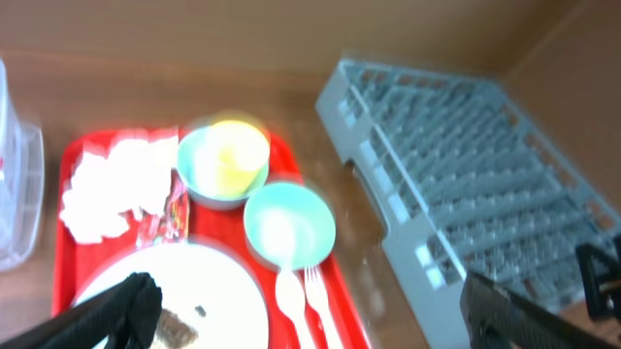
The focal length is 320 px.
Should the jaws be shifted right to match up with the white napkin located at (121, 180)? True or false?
False

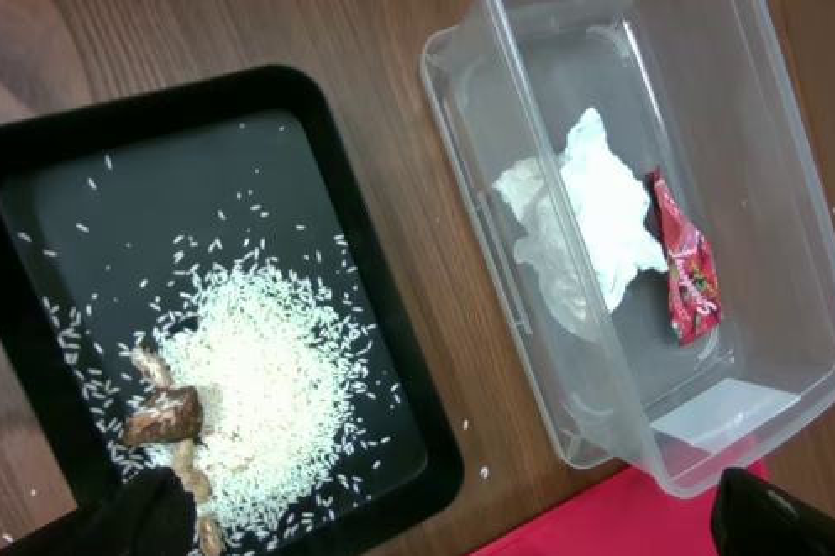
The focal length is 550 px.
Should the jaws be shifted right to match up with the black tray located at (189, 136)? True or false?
False

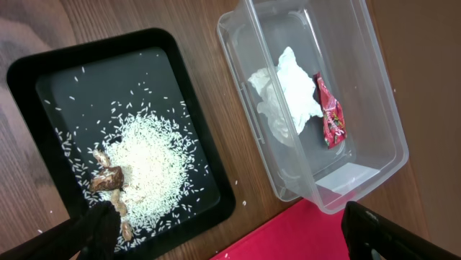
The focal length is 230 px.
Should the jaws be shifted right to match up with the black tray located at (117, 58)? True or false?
False

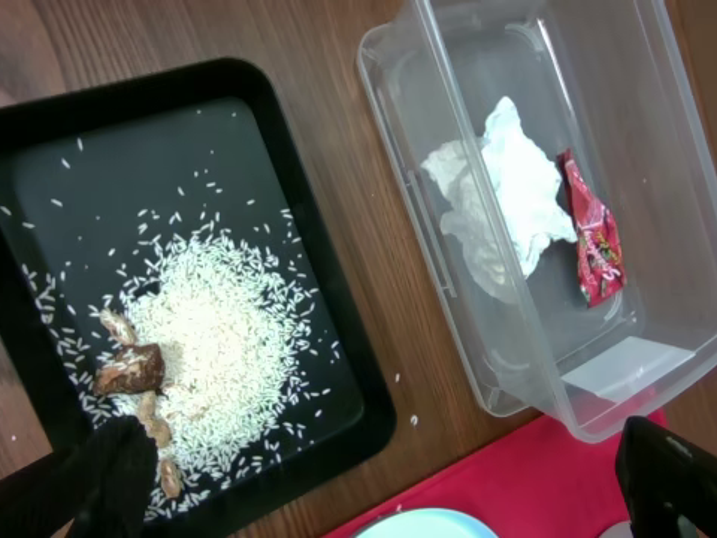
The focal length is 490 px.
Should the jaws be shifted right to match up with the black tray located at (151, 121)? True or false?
False

